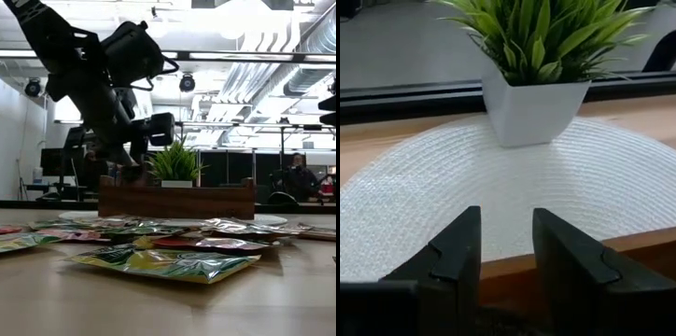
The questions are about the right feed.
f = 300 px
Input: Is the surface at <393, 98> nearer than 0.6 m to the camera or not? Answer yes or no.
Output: Yes
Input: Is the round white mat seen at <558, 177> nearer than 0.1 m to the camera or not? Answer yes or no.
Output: No
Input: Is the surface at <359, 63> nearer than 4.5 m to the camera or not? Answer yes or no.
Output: Yes
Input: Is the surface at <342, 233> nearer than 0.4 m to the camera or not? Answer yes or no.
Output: Yes
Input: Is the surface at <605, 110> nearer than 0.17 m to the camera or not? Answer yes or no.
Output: No
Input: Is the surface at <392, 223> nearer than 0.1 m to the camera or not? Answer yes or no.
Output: No
